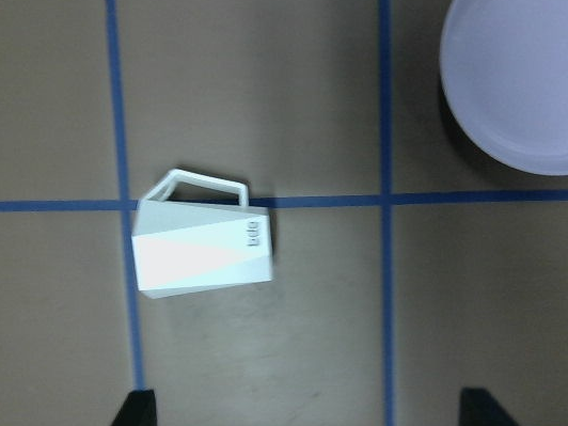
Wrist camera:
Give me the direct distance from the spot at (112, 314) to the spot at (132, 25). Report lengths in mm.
268 millimetres

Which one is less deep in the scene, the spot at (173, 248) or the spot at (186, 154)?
the spot at (173, 248)

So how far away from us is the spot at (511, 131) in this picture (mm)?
432 millimetres

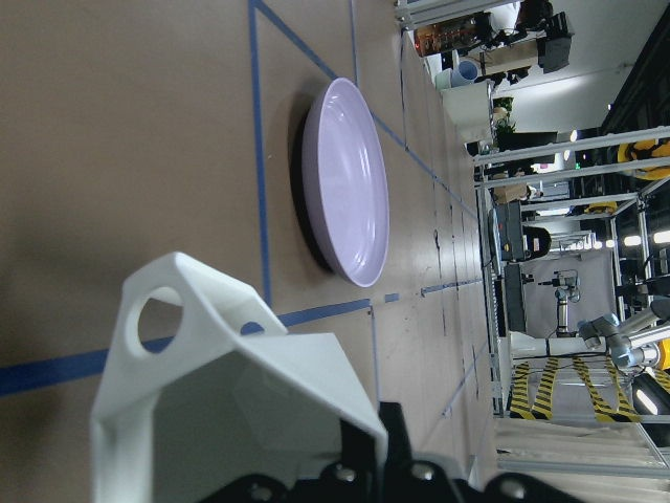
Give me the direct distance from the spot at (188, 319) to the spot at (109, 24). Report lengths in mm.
166 millimetres

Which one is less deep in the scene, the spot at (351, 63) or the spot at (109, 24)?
the spot at (109, 24)

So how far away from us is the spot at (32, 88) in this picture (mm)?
188 millimetres

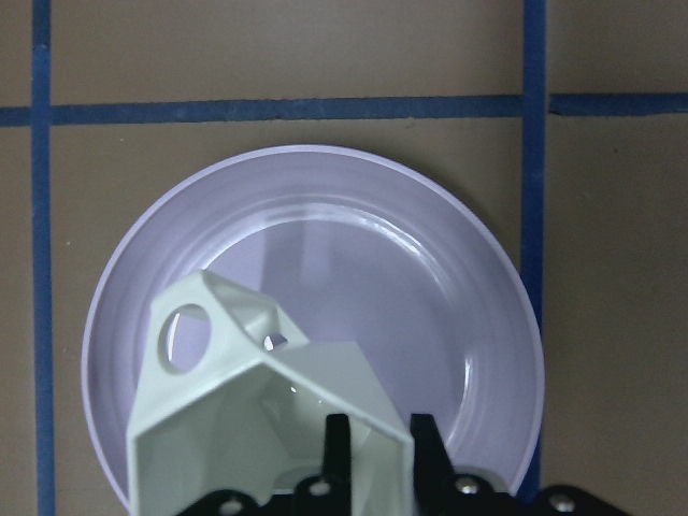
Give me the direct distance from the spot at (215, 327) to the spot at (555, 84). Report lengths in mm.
182 millimetres

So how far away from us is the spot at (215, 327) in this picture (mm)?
146 millimetres

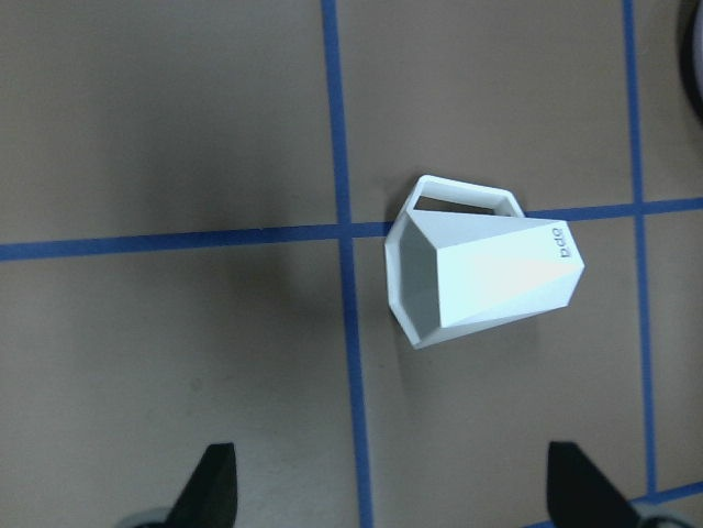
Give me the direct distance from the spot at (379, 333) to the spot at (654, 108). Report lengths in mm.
287 millimetres

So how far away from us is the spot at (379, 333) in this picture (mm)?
352 millimetres

